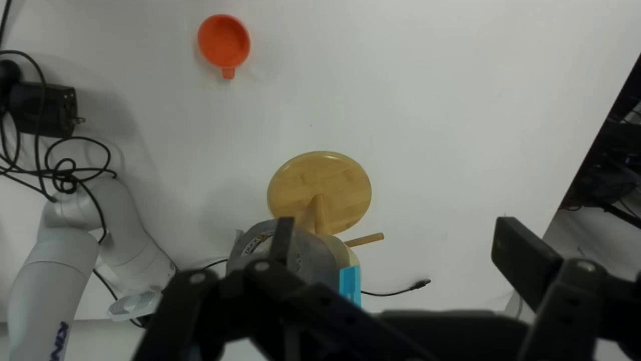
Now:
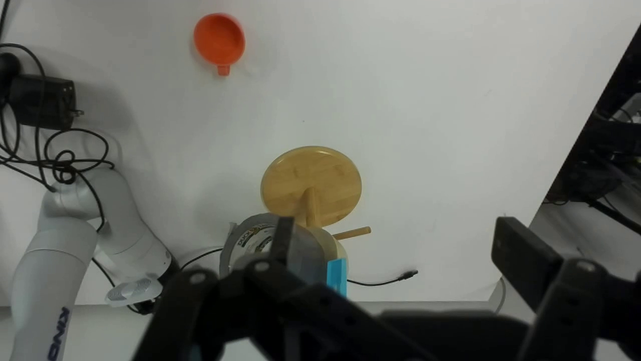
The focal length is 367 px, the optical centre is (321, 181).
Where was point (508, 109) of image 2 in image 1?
[522, 109]
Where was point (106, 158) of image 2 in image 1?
[108, 167]
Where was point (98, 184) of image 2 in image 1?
[100, 193]
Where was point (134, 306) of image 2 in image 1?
[137, 320]
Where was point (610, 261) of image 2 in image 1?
[624, 267]
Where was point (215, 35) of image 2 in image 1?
[220, 37]
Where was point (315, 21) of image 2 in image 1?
[322, 21]
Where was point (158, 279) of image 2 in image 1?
[162, 291]
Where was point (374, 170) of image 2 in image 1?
[384, 175]
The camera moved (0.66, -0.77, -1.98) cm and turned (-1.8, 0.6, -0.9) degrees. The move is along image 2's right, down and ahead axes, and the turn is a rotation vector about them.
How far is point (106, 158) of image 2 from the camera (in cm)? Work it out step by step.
Match in image 1: (108, 167)
Lens distortion: small
Corrected for the turn = (108, 167) rotated by (1.8, -0.6, 0.9) degrees = (103, 152)
Disparity in y = 152 − 158 = -6 px, too small to triangulate
Estimated depth ≈ 56.5 cm
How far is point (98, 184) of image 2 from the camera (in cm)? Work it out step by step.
Match in image 1: (100, 193)
Lens distortion: small
Corrected for the turn = (100, 193) rotated by (1.8, -0.6, 0.9) degrees = (95, 178)
Disparity in y = 178 − 184 = -6 px, too small to triangulate
Estimated depth ≈ 54.8 cm
